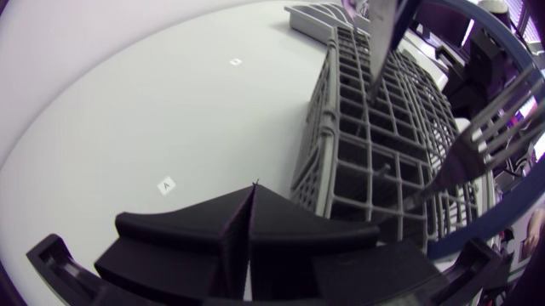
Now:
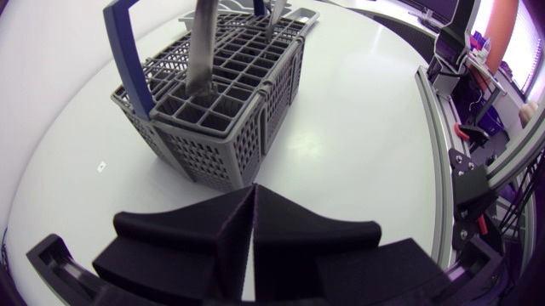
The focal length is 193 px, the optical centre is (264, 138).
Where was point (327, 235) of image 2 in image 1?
on the gripper
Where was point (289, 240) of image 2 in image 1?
on the gripper
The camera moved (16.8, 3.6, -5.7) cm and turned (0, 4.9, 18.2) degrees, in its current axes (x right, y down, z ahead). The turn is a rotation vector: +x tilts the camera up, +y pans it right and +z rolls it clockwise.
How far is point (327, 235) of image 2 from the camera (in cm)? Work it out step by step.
Same point in image 1: it moves with the camera, so can't triangulate
Depth ≈ 3.7 cm
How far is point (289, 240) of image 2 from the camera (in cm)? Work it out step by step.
Same point in image 1: it moves with the camera, so can't triangulate
Depth ≈ 3.7 cm
